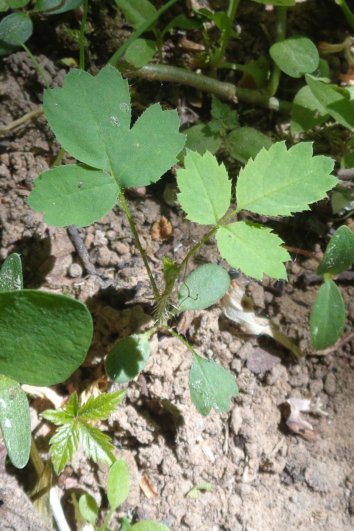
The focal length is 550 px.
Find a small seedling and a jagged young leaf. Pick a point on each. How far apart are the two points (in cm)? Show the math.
Small seedling: at (198, 180), depth ≈ 11.6 cm
Jagged young leaf: at (110, 130), depth ≈ 11.8 cm
Offset across the image ≈ 2.2 cm
Depth offset = 11.8 - 11.6 = 0.2 cm
Distance = √(offset across the image² + depth offset²) = √(2.2² + 0.2²) = 2.2 cm
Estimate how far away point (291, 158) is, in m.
0.117
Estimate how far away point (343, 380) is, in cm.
14.2
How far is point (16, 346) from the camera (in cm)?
10.7
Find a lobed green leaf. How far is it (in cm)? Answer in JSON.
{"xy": [284, 180], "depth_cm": 11.7}
